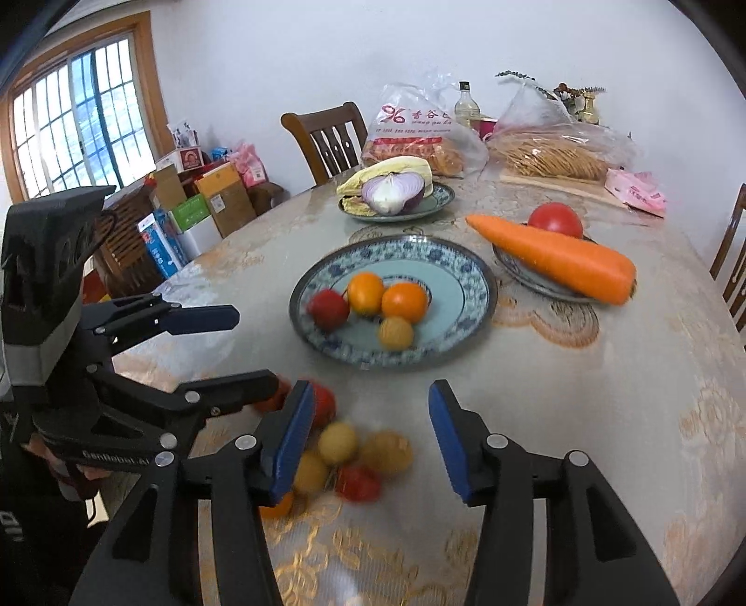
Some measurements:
**Question:** In 'the small red fruit @ x=327, y=308 is ___ the camera than the cherry tomato @ x=358, y=485', which phrase, farther from or closer to, would make the sentence wrong?
**Answer:** closer to

**Question:** If you crop this photo from the bottom edge upward, is the cherry tomato @ x=358, y=485 the last of the two to be cut away, compared with the small red fruit @ x=327, y=308?
**Answer:** no

**Question:** Suppose both were swapped for identical balls at the same spots. Which ball would appear tinier, the cherry tomato @ x=358, y=485 or the small red fruit @ x=327, y=308?
**Answer:** the small red fruit

**Question:** If you index the photo as a matrix with rows counted from the top, does the small red fruit @ x=327, y=308 sit in a later row than the cherry tomato @ x=358, y=485?
**Answer:** no

